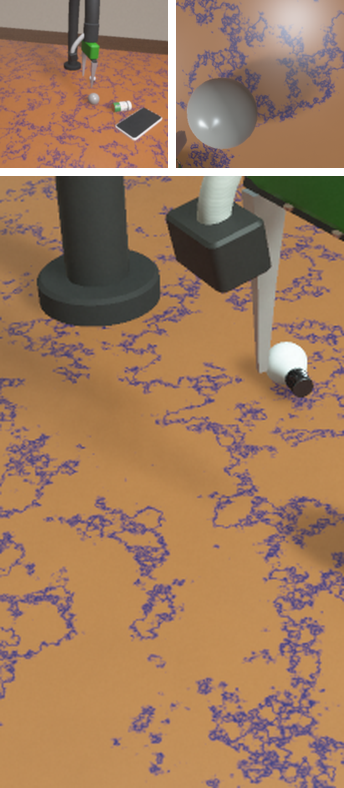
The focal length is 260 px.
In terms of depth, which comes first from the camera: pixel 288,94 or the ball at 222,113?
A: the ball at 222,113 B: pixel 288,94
A
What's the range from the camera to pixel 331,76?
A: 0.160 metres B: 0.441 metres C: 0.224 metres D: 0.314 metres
A
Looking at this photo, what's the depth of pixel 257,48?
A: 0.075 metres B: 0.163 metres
B
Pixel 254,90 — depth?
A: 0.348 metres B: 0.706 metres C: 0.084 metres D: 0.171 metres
D
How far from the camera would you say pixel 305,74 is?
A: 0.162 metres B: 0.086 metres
A
